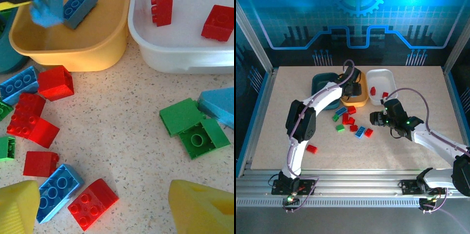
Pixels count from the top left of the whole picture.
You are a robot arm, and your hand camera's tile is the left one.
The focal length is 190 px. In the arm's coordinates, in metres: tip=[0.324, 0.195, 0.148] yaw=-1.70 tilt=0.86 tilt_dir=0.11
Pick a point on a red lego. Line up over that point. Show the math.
Red lego: at (92, 202)
Going straight down, the gripper lands at: (135, 190)
Offset right in the image ~ -0.044 m
Offset up in the image ~ -0.013 m
Image right, in the arm's axes = (cos(yaw), sin(yaw)) = (cos(-1.70), sin(-1.70)) = (-0.129, -0.992)
Image up, in the arm's axes = (-sin(yaw), cos(yaw)) = (0.992, -0.129)
Move = offset right * image right + offset up * image up = -0.044 * (-0.129, -0.992) + (-0.013) * (0.992, -0.129) = (-0.007, 0.045) m
Goal = tip + move = (0.324, 0.195) + (-0.007, 0.045) = (0.317, 0.240) m
Length of the move = sqrt((-0.007)**2 + 0.045**2) = 0.046 m
Lined up before the move (within 0.02 m)? 0.046 >= 0.02, so no
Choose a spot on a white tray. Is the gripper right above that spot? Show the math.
White tray: at (187, 54)
Going straight down, the gripper lands at: (135, 190)
Offset right in the image ~ 0.068 m
Offset up in the image ~ 0.123 m
Image right, in the arm's axes = (cos(yaw), sin(yaw)) = (cos(-1.70), sin(-1.70)) = (-0.129, -0.992)
Image up, in the arm's axes = (-sin(yaw), cos(yaw)) = (0.992, -0.129)
Move = offset right * image right + offset up * image up = 0.068 * (-0.129, -0.992) + 0.123 * (0.992, -0.129) = (0.113, -0.083) m
Goal = tip + move = (0.324, 0.195) + (0.113, -0.083) = (0.437, 0.112) m
Length of the move = sqrt(0.113**2 + (-0.083)**2) = 0.140 m
Lined up (within 0.02 m)? 0.140 >= 0.02, so no
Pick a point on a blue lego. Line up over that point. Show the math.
Blue lego: at (58, 191)
Going straight down, the gripper lands at: (135, 190)
Offset right in the image ~ -0.084 m
Offset up in the image ~ -0.001 m
Image right, in the arm's axes = (cos(yaw), sin(yaw)) = (cos(-1.70), sin(-1.70)) = (-0.129, -0.992)
Image up, in the arm's axes = (-sin(yaw), cos(yaw)) = (0.992, -0.129)
Move = offset right * image right + offset up * image up = -0.084 * (-0.129, -0.992) + (-0.001) * (0.992, -0.129) = (0.010, 0.083) m
Goal = tip + move = (0.324, 0.195) + (0.010, 0.083) = (0.334, 0.278) m
Length of the move = sqrt(0.010**2 + 0.083**2) = 0.084 m
Lined up before the move (within 0.02 m)? 0.084 >= 0.02, so no
